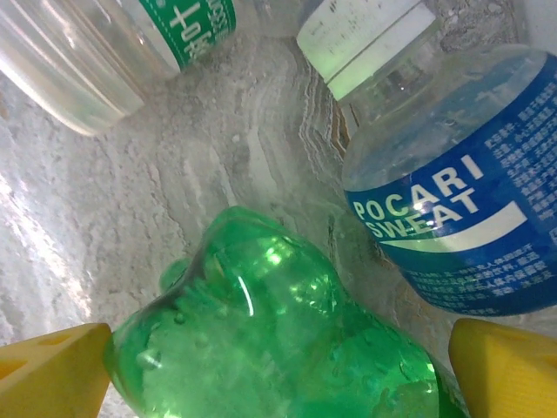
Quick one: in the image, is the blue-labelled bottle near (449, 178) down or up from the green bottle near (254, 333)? up
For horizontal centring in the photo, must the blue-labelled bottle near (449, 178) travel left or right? left
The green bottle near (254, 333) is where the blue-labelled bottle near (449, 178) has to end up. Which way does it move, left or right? left
